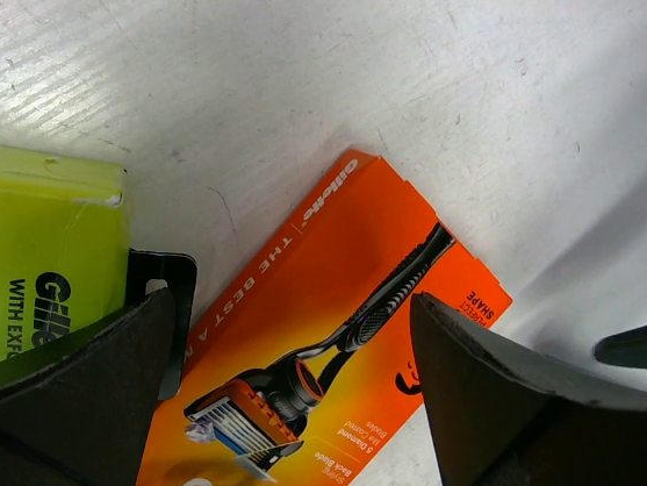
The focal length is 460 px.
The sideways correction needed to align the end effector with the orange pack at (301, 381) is 2 mm right.
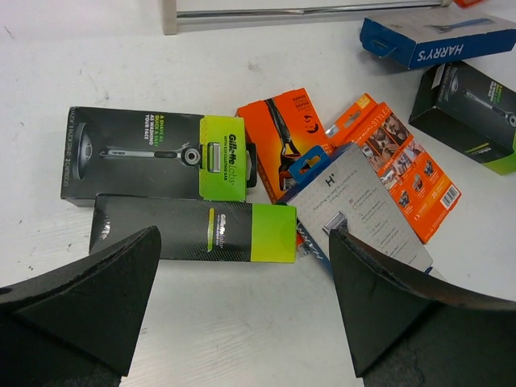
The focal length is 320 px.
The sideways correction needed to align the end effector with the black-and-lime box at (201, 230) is 44 mm left.
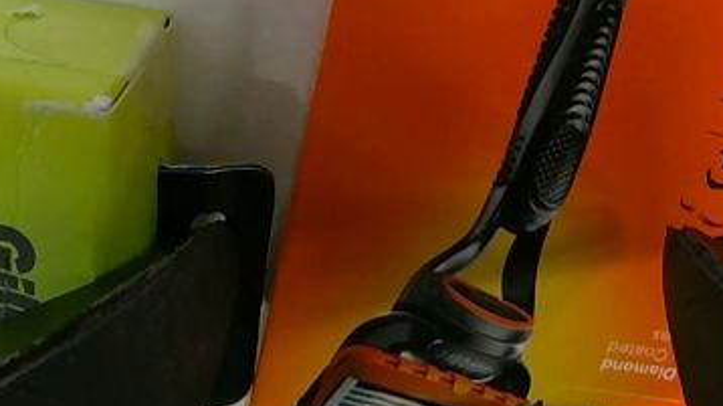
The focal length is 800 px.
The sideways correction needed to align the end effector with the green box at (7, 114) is 56 mm left.
